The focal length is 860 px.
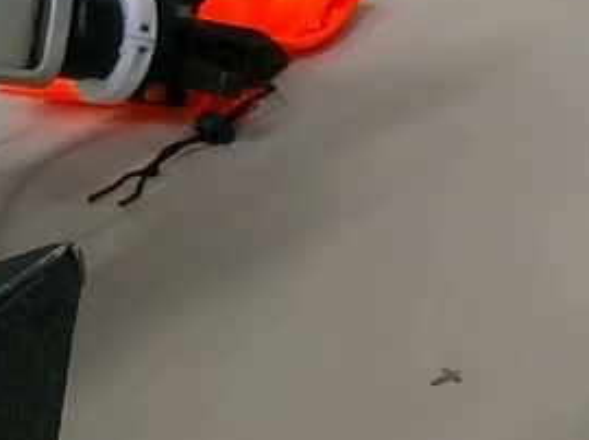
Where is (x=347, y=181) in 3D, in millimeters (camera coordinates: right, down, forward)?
(21, -15, 338)

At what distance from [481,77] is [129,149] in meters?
0.17

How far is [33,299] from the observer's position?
85mm

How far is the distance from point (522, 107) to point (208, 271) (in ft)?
0.47

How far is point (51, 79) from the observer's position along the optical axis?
0.36 metres

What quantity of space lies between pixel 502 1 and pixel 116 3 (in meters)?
0.20

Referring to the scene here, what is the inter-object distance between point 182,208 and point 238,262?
5.8 centimetres

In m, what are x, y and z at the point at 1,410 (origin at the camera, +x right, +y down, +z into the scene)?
(-0.025, 0.016, 0.073)

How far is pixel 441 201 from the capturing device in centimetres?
30.8

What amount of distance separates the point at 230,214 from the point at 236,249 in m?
0.03

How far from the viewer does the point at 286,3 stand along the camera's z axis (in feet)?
1.53

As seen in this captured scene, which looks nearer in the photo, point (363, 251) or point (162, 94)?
point (363, 251)

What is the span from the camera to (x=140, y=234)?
35.5 centimetres

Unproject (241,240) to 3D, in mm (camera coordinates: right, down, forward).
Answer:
(-20, 8, 327)

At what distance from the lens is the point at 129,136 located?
43.9cm

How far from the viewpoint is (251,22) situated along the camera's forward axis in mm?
469

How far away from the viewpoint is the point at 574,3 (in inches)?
16.47

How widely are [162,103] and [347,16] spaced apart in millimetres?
113

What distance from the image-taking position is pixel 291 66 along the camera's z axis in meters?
0.45
